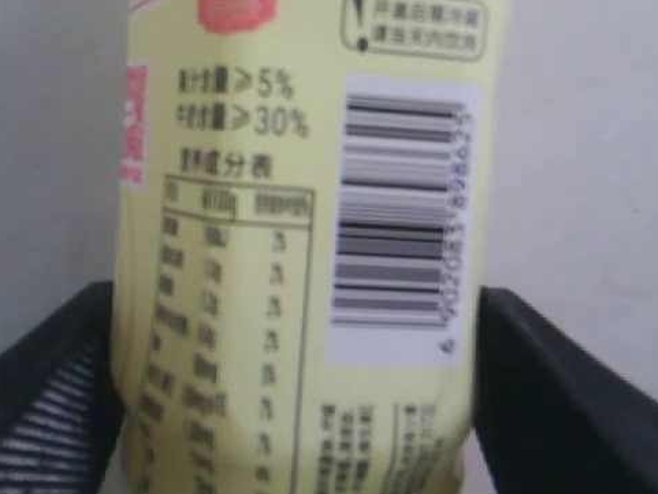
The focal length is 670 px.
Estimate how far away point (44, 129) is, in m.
0.151
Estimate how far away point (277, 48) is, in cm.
8.2
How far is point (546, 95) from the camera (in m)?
0.143
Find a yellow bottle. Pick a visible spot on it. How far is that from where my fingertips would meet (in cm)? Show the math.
Where the fingertips would meet: at (309, 335), depth ≈ 12.0 cm
Yellow bottle: at (319, 7), depth ≈ 8.1 cm
Forward = object depth - fingertip depth = 8.1 - 12.0 = -3.9 cm
Right of the fingertips ≈ 0.1 cm
Down from the fingertips ≈ -5.0 cm
Distance = √(forward² + right² + down²) = √((-3.9)² + 0.1² + (-5.0)²) = 6.3 cm
